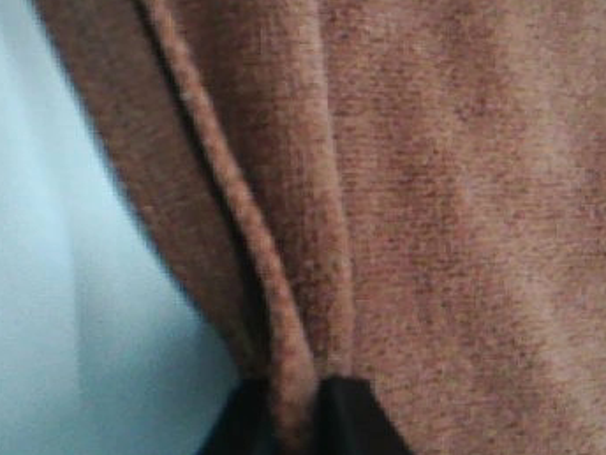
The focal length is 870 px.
Depth comparison between pixel [245, 274] and pixel [504, 186]: which is farther?
Pixel [504, 186].
Give me the range from the camera to pixel [71, 179]. Give it in cm.
11.3 centimetres.
Pixel [263, 304] vs pixel [531, 260]: is the first one farther from the camera? (yes/no)
No.
